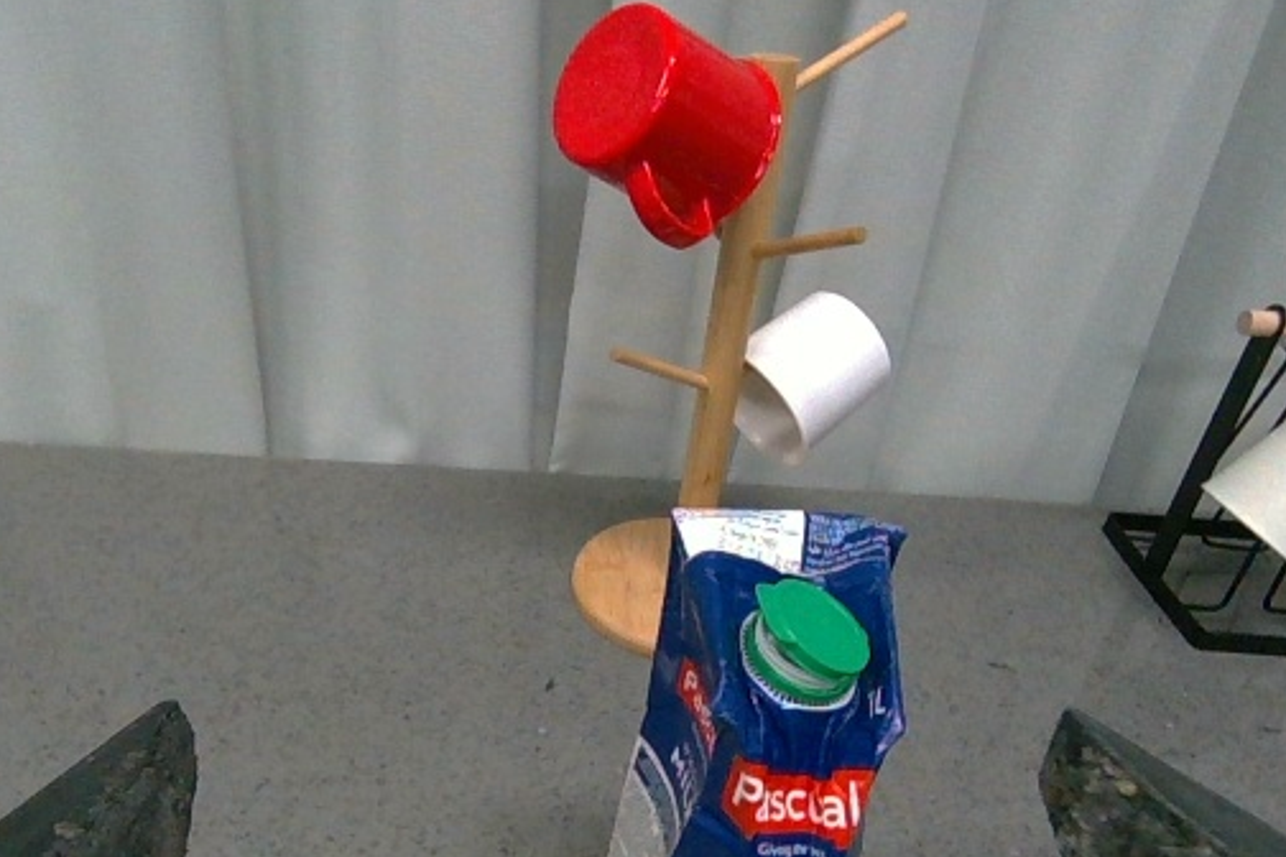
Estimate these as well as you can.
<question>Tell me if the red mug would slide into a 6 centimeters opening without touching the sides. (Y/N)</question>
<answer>N.</answer>
